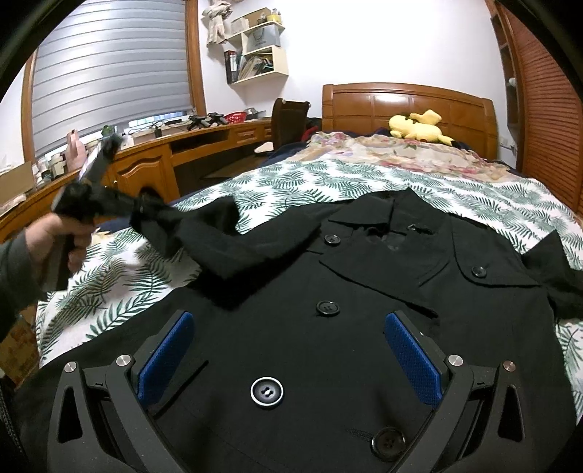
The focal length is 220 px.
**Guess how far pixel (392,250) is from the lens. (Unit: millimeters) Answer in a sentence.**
Seen from the camera, pixel (392,250) lies at a depth of 298mm.

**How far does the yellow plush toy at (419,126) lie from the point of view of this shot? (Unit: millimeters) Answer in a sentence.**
The yellow plush toy at (419,126) has a depth from the camera of 1161mm.

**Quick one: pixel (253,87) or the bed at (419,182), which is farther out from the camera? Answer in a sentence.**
Of the bed at (419,182) and pixel (253,87), the one with the larger depth is pixel (253,87).

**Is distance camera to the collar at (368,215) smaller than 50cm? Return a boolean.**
True

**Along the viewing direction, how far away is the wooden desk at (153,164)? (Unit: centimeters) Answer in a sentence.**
From where the picture was taken, the wooden desk at (153,164) is about 95.5cm away.

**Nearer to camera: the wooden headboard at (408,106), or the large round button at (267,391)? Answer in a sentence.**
Comparing how far the wooden headboard at (408,106) and the large round button at (267,391) are from the camera, the nearer is the large round button.

